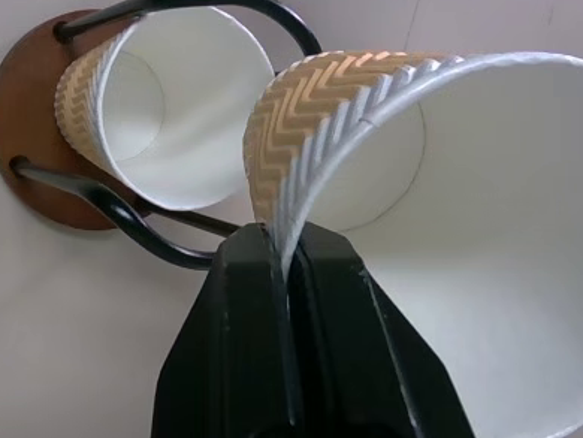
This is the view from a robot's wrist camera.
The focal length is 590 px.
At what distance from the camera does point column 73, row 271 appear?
roughly 287mm

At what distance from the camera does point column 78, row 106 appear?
roughly 221mm

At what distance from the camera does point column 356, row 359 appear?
roughly 66mm

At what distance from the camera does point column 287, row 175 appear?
roughly 89mm

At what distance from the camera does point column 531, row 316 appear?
roughly 120mm

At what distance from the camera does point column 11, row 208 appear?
roughly 262mm

